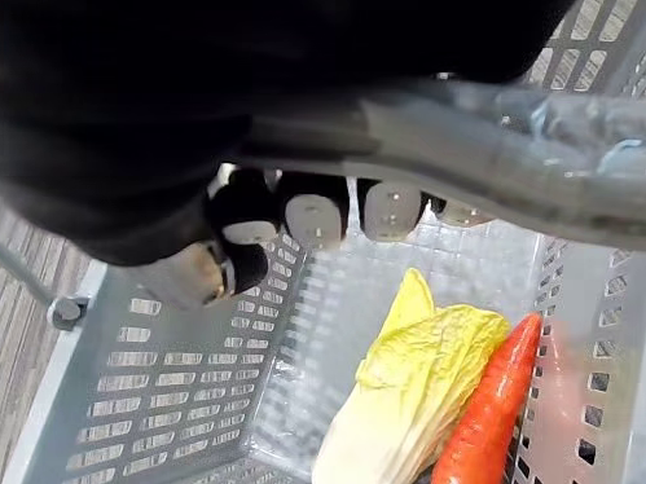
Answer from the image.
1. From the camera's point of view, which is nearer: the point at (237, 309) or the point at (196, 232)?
point at (196, 232)
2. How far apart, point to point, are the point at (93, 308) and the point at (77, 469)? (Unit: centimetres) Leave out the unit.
8.8
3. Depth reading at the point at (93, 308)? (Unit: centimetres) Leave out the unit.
20.1
